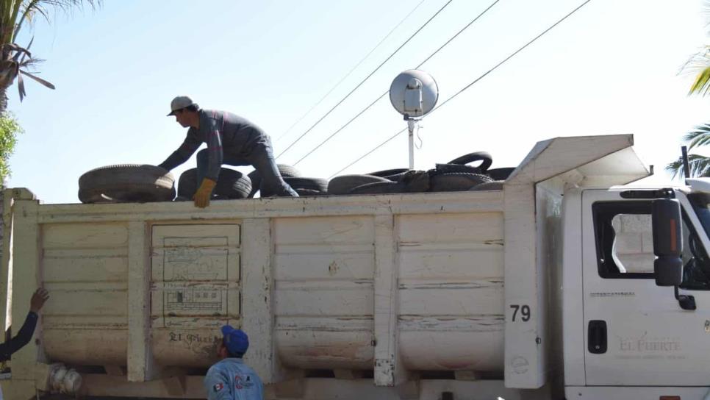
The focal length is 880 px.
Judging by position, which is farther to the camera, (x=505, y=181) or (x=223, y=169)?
(x=223, y=169)

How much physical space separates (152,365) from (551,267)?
116 inches

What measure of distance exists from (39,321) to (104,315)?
0.56 meters

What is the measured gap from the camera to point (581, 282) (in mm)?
5664

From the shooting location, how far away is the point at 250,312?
242 inches

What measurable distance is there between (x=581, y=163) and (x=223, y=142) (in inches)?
113

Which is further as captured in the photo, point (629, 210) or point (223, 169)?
point (223, 169)

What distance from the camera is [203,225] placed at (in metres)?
6.37

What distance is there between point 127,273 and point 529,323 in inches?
116

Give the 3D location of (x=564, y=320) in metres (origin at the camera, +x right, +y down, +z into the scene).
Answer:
(1.35, 0.77, 5.66)

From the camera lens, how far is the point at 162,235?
646cm

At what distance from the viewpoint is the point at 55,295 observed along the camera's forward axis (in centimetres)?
670

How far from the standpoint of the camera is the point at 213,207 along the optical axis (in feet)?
20.8

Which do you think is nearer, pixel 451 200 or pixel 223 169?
pixel 451 200

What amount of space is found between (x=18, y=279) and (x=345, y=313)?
259 cm

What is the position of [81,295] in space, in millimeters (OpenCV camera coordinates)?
(-2060, 722, 6617)

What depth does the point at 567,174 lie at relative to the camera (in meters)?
6.32

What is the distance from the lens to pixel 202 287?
631 cm

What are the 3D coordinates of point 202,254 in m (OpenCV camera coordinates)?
(-1.10, 0.39, 6.34)

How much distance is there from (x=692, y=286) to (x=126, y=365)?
3993 mm

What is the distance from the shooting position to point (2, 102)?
11.9 m
